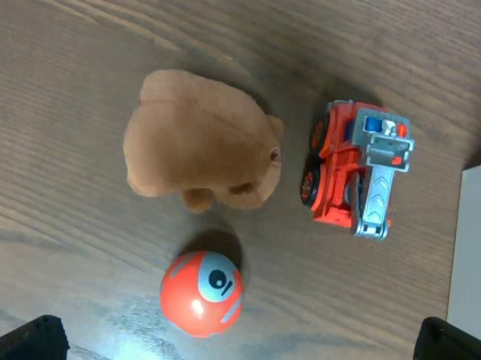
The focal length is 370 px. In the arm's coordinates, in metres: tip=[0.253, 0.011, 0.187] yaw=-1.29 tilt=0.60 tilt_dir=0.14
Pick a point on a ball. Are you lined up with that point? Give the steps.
Ball: pixel (201, 292)
Going straight down, the gripper lands at: (211, 288)
Error right in the picture: about -0.007 m
Error up in the picture: about -0.003 m
Picture right, in the arm's axes = (cos(yaw), sin(yaw)) = (cos(-1.29), sin(-1.29)) = (0.277, -0.961)
Picture up, in the arm's axes = (-sin(yaw), cos(yaw)) = (0.961, 0.277)
Move = error right * picture right + error up * picture up = -0.007 * (0.277, -0.961) + (-0.003) * (0.961, 0.277) = (-0.005, 0.006) m
New position = tip + move = (0.253, 0.011) + (-0.005, 0.006) = (0.248, 0.017) m
Distance to move = sqrt((-0.005)^2 + 0.006^2) = 0.008 m
Lined up (within 0.02 m)? 0.008 < 0.02, so yes
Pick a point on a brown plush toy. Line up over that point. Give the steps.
Brown plush toy: pixel (203, 136)
Going straight down, the gripper lands at: (211, 288)
Error right in the picture: about -0.009 m
Error up in the picture: about 0.089 m
Picture right, in the arm's axes = (cos(yaw), sin(yaw)) = (cos(-1.29), sin(-1.29)) = (0.277, -0.961)
Picture up, in the arm's axes = (-sin(yaw), cos(yaw)) = (0.961, 0.277)
Move = error right * picture right + error up * picture up = -0.009 * (0.277, -0.961) + 0.089 * (0.961, 0.277) = (0.083, 0.033) m
New position = tip + move = (0.253, 0.011) + (0.083, 0.033) = (0.336, 0.044) m
Distance to move = sqrt(0.083^2 + 0.033^2) = 0.089 m
Lined up already (within 0.02 m)? 0.089 >= 0.02, so no
